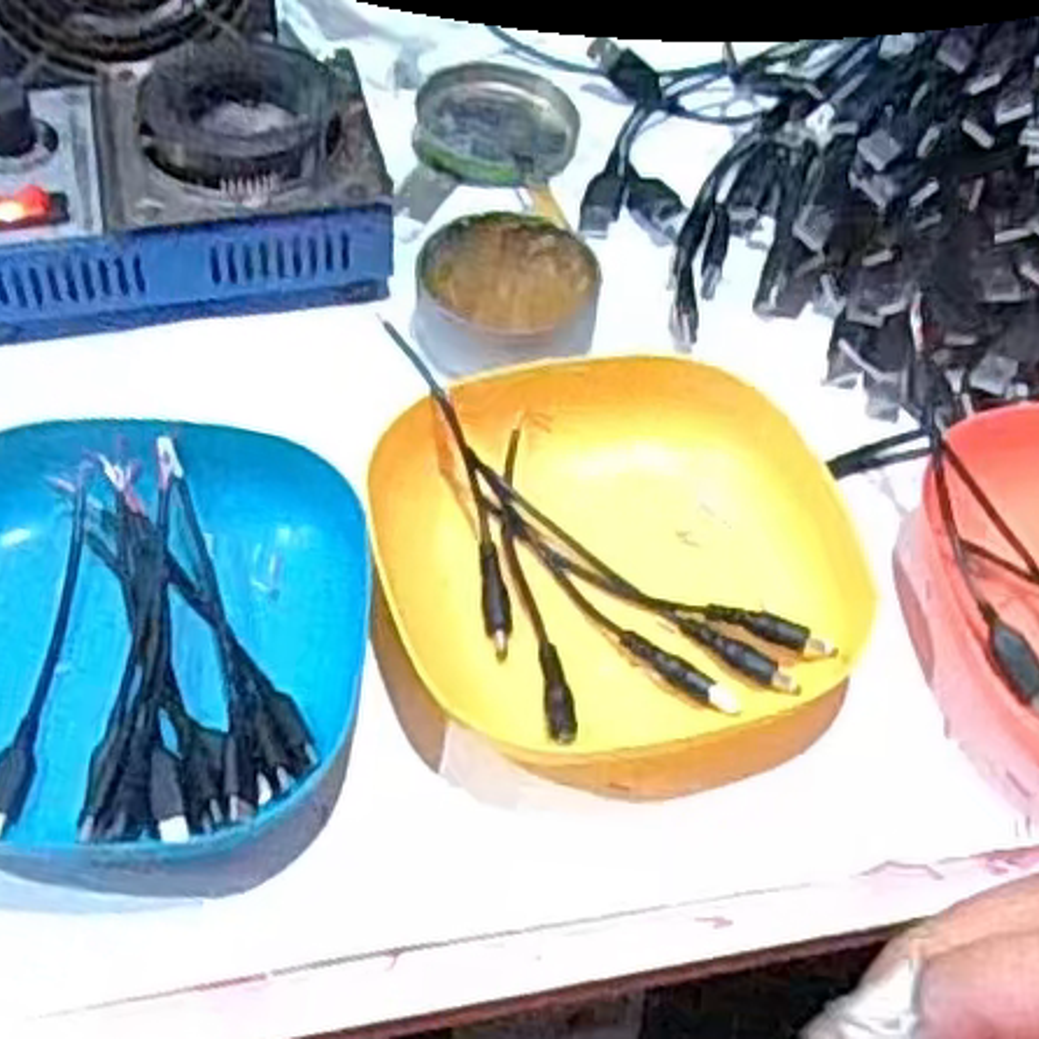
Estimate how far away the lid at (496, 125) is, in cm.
58.2
